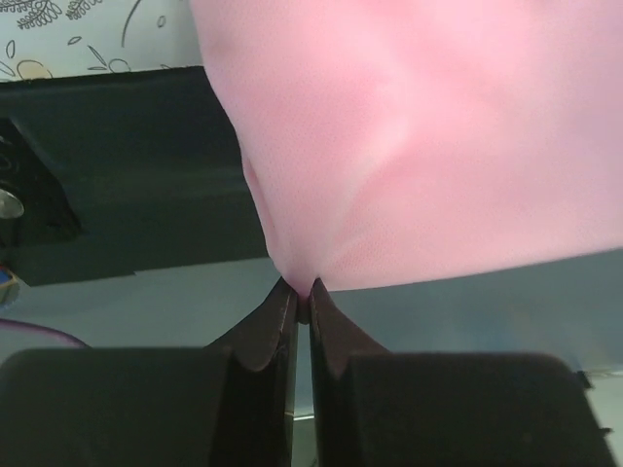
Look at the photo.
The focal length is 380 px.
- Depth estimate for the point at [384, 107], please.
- about 147 millimeters
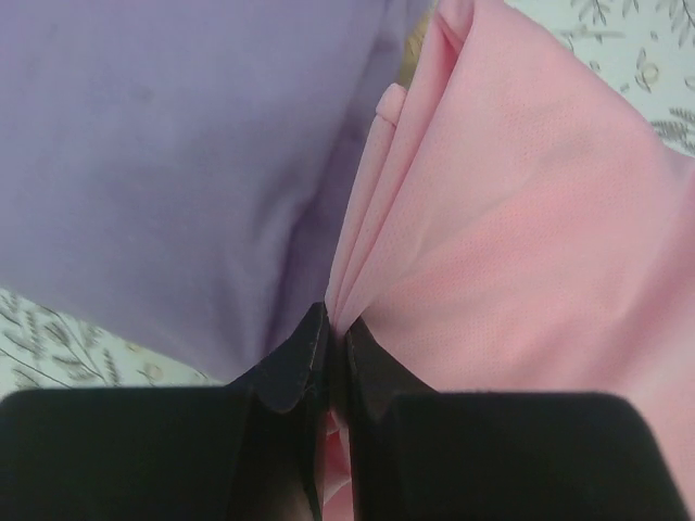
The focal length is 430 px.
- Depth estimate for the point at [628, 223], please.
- about 159 millimeters
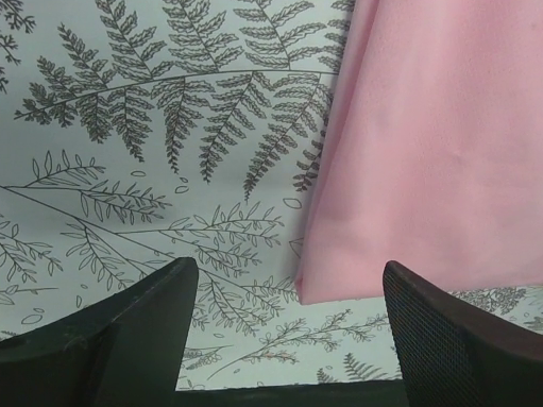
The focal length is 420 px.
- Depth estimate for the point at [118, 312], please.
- about 93 millimeters
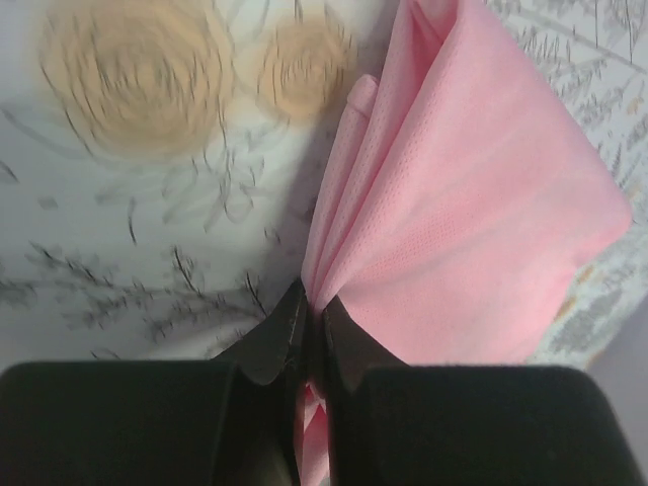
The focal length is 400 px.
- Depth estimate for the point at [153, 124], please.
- about 93 millimeters
